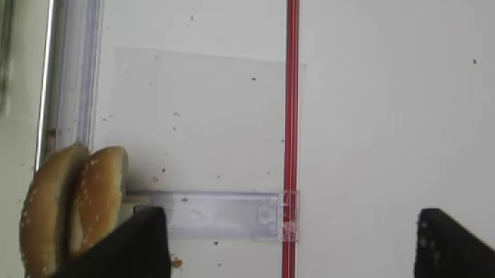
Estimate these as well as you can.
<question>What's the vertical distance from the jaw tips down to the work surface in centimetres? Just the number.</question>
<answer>23.9</answer>
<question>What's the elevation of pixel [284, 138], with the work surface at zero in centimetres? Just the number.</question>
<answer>0.0</answer>
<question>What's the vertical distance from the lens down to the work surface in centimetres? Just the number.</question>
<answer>36.1</answer>
